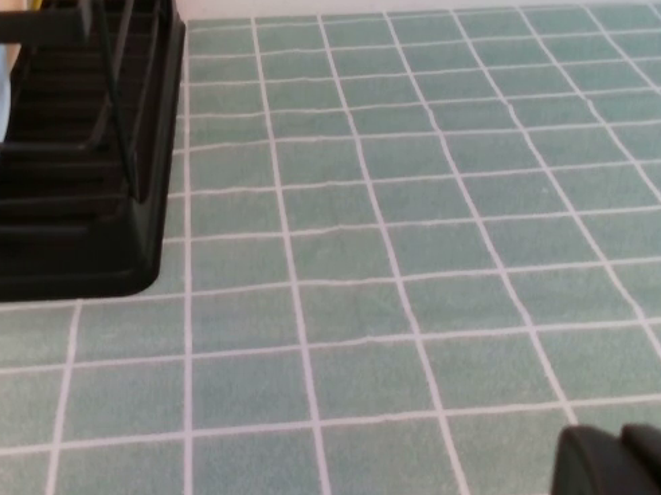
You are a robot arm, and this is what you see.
Query: Find the real distance, not the image one, between pixel column 528, row 234 and pixel column 477, row 171.
Result: 51mm.
Query: Under 800mm from the camera, pixel column 439, row 230? Answer yes or no.
Result: Yes.
Query: Which object lies further away from the lens, pixel column 148, row 244 or pixel column 249, row 107?
Result: Pixel column 249, row 107.
Query: Tell me the distance from the viewpoint to pixel column 485, row 10.
Result: 559mm.
Query: Which of pixel column 448, row 397 and pixel column 528, row 234 is at the front, depth-wise?
Result: Pixel column 448, row 397.
Query: Not the pixel distance, the real one: how far is pixel column 148, row 244 from pixel column 249, row 107?
Result: 140mm.
Query: distance pixel column 448, row 397 and pixel column 485, row 10
Result: 338mm.
Query: What's the distance to pixel column 477, row 171 from the camera position?
Result: 419mm.
